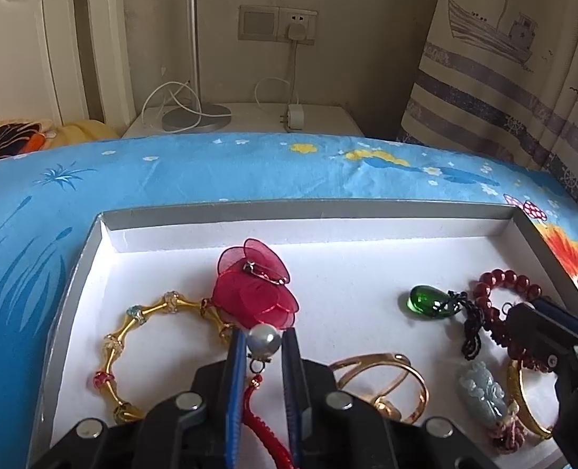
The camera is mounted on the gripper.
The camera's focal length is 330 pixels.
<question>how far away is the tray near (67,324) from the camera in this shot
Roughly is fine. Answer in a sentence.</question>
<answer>I'd estimate 11 centimeters.</answer>
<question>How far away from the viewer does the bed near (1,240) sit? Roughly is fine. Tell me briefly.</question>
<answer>17 centimeters from the camera.</answer>
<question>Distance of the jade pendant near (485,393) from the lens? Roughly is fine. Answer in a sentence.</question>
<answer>It's about 12 centimeters away.</answer>
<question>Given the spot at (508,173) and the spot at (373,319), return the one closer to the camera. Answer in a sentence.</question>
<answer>The spot at (373,319) is nearer.</answer>
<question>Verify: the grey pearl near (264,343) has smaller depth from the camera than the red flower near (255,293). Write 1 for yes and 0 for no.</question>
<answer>1</answer>
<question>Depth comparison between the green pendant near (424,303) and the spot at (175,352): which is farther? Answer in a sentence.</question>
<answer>The green pendant near (424,303) sits farther back.</answer>
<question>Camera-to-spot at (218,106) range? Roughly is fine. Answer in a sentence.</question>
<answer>I'd estimate 68 centimeters.</answer>
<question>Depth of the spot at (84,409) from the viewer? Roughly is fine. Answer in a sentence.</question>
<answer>The spot at (84,409) sits about 10 centimeters away.</answer>
